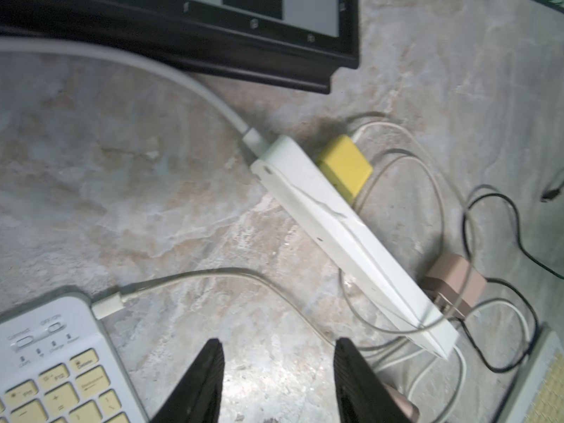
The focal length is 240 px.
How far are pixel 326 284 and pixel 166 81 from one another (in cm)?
20.2

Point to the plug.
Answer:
[108,306]

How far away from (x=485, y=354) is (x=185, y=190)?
37.9cm

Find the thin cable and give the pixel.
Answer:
(221, 272)

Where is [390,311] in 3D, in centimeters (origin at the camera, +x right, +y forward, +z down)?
(9.8, 21.5, 8.4)

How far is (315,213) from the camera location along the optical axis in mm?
178

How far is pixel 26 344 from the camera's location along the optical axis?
0.143 metres

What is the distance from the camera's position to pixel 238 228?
0.618 ft

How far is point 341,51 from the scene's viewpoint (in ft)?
0.567

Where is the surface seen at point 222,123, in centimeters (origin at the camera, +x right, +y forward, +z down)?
(-4.6, 18.3, -6.3)

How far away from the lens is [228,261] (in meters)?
0.187

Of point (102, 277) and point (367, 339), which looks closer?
point (102, 277)

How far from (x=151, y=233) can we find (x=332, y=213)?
0.431ft

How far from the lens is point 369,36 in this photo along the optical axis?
236mm

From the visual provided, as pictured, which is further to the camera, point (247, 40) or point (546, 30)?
point (546, 30)

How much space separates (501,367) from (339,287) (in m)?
0.260

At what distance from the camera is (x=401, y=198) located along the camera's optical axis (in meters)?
0.248

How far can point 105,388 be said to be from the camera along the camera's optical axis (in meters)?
0.155

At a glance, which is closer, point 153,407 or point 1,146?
point 1,146
